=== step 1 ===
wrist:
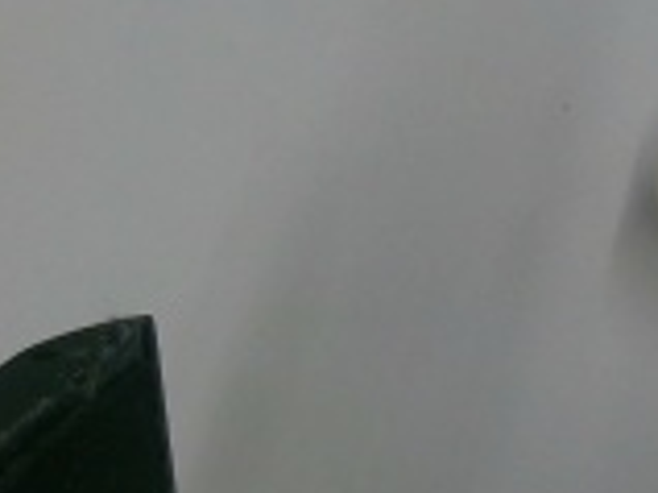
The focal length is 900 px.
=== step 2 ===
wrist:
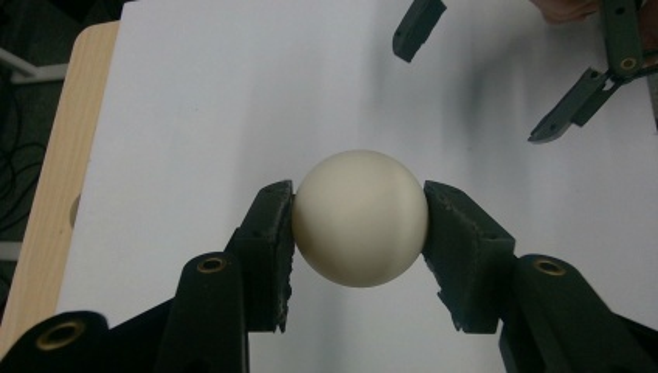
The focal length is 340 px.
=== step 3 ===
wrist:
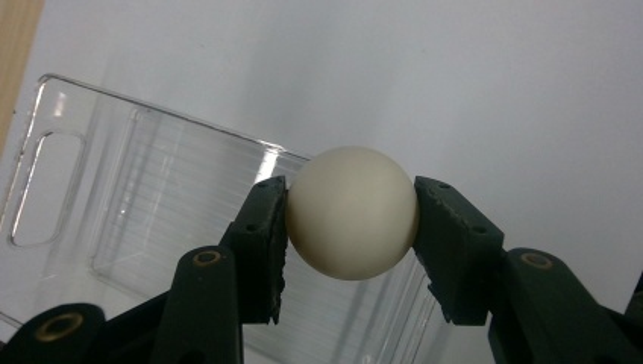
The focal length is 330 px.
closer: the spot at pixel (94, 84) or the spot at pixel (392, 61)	spot at pixel (392, 61)
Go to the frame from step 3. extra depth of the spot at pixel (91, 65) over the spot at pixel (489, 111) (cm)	7.2
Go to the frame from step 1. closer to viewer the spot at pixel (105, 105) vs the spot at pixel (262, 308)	spot at pixel (262, 308)
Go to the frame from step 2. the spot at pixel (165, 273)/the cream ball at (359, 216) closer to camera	cream ball at (359, 216)
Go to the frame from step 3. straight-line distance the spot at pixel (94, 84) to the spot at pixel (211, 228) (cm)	17.4
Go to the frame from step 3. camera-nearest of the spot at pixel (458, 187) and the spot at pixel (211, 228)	spot at pixel (458, 187)
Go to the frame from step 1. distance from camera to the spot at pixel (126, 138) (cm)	29.4
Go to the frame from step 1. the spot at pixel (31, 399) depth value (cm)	7.8
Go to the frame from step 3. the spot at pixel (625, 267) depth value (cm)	20.9
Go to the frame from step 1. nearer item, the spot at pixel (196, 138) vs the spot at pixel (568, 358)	spot at pixel (568, 358)
